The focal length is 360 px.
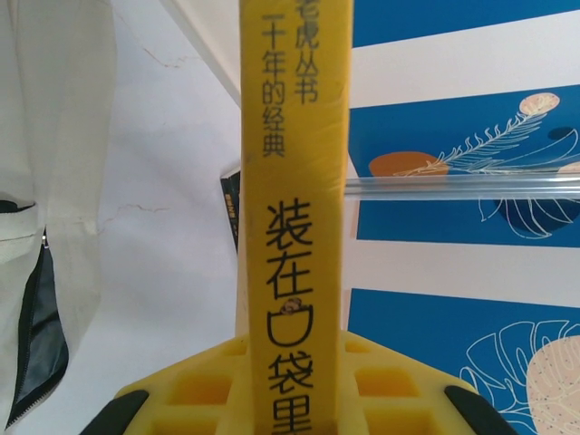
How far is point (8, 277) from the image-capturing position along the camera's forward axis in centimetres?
23.1

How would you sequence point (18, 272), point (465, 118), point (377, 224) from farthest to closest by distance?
1. point (377, 224)
2. point (465, 118)
3. point (18, 272)

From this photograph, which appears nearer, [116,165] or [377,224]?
[116,165]

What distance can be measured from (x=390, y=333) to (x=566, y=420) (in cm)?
29.8

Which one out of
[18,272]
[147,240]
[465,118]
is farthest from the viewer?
[465,118]

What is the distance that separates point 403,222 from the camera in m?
0.787

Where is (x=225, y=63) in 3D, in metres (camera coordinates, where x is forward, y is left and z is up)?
(0.524, 0.097, 0.224)

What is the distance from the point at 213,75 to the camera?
50.3 centimetres

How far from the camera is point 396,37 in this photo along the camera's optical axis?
453 mm

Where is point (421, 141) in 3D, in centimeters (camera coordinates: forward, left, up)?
(65.7, -24.2, 13.6)

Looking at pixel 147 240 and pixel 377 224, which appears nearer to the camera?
pixel 147 240

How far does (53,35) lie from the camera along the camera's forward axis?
23.7cm

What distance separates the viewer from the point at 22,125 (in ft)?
0.762

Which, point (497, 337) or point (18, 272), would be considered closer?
point (18, 272)

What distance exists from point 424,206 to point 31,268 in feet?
2.367

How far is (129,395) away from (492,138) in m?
0.690

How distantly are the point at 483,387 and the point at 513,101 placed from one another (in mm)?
486

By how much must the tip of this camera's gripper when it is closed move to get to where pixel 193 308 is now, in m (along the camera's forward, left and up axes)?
(0.373, 0.130, -0.088)

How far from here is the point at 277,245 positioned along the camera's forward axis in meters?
0.051

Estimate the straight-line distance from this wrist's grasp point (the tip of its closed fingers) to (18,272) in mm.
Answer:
233

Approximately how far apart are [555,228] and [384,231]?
0.321 metres

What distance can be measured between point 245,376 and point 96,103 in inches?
10.96

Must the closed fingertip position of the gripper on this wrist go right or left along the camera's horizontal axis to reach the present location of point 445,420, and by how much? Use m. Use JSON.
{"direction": "right", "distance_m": 0.022}

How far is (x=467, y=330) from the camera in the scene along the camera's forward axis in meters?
0.667

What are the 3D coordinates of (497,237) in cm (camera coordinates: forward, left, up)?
(70.9, -41.3, -4.5)

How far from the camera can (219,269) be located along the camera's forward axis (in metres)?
0.525

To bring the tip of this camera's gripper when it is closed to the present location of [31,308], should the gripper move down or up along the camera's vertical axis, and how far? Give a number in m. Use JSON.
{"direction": "down", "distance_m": 0.032}
